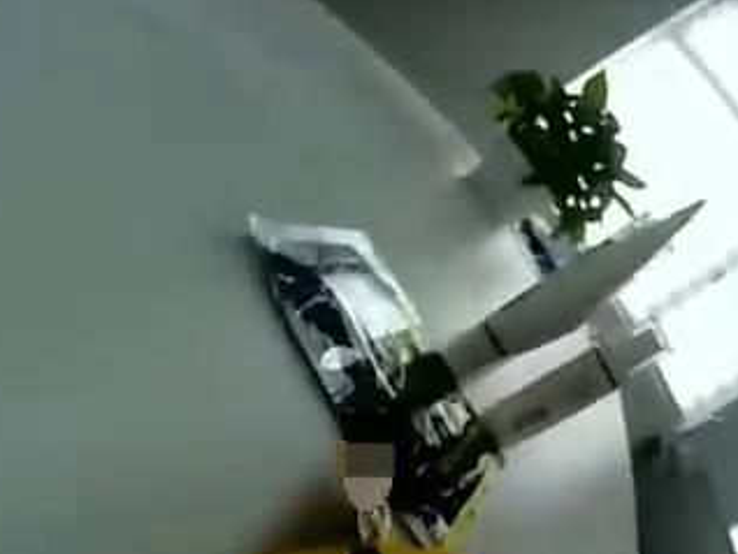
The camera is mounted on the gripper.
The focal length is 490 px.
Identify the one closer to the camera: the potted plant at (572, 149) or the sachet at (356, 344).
sachet

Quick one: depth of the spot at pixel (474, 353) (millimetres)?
281

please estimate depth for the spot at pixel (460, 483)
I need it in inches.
8.2

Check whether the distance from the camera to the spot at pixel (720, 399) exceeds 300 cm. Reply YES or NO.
NO

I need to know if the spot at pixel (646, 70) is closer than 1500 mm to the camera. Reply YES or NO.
NO

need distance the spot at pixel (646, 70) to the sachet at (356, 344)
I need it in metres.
2.526

